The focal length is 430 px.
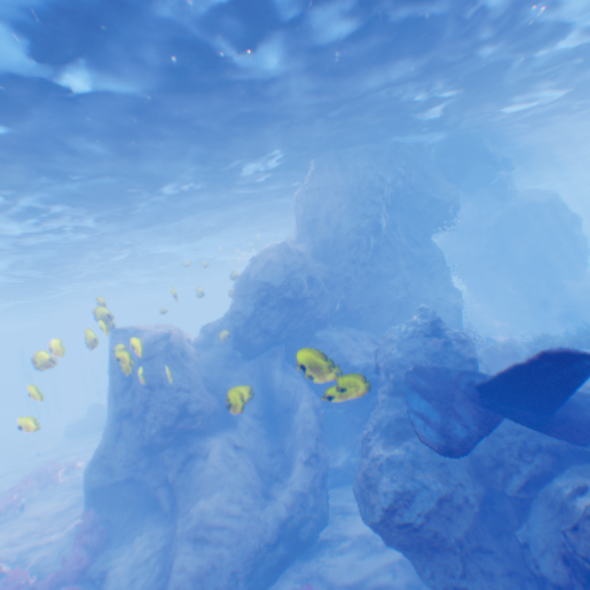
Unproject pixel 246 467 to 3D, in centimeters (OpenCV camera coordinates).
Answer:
(-148, 530, 1356)

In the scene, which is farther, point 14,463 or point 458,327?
point 14,463

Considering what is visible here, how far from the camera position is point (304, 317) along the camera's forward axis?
1627 centimetres

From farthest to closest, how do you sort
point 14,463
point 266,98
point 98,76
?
point 14,463, point 266,98, point 98,76

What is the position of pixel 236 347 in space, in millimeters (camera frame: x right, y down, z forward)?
(-2215, 1923, 16296)

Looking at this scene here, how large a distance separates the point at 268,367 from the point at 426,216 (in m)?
12.1

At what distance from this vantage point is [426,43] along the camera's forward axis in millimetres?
12319

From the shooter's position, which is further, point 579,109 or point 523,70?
point 579,109

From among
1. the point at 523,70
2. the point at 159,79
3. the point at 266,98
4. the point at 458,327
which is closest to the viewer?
the point at 159,79

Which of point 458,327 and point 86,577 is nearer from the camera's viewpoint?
point 86,577

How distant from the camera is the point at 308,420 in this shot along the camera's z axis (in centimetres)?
1451

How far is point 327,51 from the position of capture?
11.5 meters

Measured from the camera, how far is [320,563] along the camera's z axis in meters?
12.3

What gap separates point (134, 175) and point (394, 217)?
1203 cm

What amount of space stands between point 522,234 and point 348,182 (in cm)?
1884

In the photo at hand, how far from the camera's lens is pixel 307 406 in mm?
14737

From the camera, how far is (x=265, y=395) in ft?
52.9

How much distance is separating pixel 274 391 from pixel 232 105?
998 centimetres

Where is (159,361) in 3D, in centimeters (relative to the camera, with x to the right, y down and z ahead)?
(-426, 207, 1368)

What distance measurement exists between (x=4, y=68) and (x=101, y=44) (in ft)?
7.27

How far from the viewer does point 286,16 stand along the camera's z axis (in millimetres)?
9730

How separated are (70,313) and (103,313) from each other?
192ft

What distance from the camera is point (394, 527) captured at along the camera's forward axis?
944 centimetres
